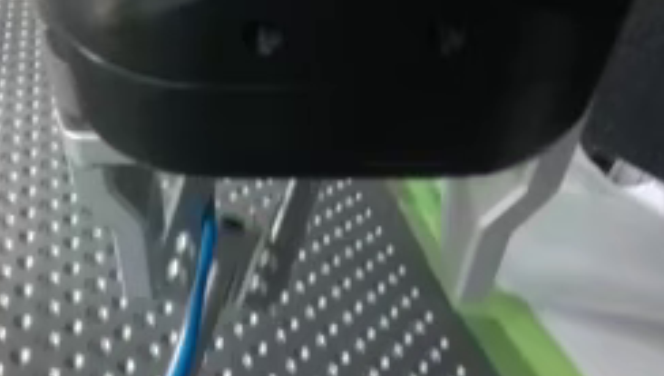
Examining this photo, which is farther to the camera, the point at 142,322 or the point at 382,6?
the point at 142,322

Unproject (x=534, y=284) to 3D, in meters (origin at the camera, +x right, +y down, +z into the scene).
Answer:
(0.120, 0.058, 0.505)

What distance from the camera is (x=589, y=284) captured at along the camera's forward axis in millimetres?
541

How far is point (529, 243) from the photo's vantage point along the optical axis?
0.566 m

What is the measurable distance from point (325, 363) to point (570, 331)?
0.172 m

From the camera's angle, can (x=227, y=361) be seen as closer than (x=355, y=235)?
Yes

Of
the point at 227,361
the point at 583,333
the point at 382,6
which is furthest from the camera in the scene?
the point at 583,333

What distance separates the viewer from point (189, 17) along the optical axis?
78mm

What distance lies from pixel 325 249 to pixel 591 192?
397 millimetres

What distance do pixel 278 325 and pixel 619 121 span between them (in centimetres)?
57.9

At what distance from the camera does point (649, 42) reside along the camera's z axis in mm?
824

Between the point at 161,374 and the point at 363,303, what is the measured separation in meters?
0.129

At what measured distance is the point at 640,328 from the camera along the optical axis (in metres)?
0.506

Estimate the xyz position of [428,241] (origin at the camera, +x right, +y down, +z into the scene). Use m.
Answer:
(0.057, 0.032, 0.501)

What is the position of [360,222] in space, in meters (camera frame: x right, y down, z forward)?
(0.017, 0.020, 0.493)

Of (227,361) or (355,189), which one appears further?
(355,189)

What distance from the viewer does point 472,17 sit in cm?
8.0

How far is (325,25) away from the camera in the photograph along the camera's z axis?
0.080m

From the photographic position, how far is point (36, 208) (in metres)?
0.382

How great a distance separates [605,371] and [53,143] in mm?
317

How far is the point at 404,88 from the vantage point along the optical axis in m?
0.085

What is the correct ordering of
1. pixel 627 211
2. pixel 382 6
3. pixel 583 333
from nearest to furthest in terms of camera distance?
pixel 382 6 → pixel 583 333 → pixel 627 211

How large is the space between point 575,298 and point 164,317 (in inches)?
10.61
